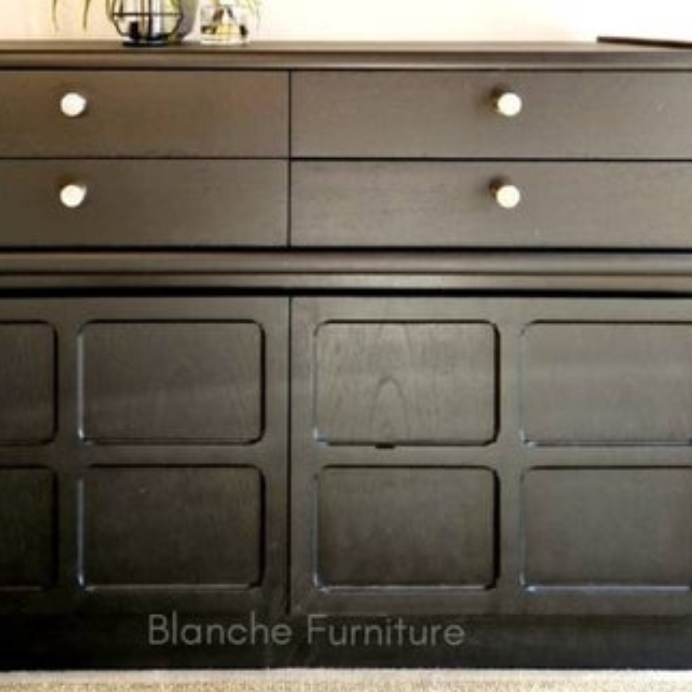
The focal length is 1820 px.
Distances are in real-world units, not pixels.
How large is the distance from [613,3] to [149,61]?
1.04 metres

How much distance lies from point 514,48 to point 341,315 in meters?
0.44

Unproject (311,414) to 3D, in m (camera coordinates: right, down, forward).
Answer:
(-0.04, 0.09, 2.33)

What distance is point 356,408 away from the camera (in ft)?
7.65

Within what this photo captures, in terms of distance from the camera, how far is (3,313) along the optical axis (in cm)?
229

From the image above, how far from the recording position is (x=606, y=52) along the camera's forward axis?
2330 millimetres

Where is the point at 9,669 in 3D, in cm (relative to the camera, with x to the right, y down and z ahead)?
(-44, 42, 236)

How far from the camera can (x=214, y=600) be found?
2.34m

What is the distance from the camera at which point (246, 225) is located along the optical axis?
2310 mm

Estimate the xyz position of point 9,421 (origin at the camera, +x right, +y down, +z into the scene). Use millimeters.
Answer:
(-428, 96, 2309)

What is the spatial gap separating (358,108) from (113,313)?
1.33ft

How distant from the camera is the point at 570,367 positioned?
2345 millimetres

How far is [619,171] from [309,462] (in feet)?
1.78

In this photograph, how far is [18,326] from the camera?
7.55 feet

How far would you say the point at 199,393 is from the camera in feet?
7.61

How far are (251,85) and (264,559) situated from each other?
1.98 ft

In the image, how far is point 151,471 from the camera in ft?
7.63

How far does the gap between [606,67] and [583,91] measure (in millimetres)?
42
